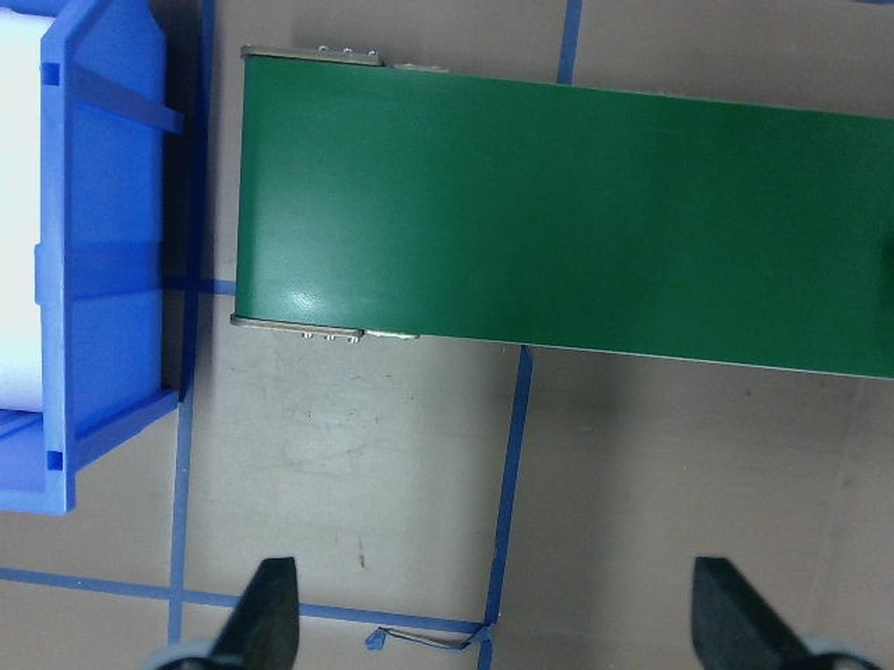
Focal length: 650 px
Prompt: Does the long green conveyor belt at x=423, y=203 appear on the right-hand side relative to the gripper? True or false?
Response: false

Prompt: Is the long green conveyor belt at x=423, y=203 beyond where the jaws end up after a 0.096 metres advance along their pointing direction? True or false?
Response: true

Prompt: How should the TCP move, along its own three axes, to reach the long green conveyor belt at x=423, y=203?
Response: 0.030 metres to the left; 0.111 metres up; 0.233 metres forward

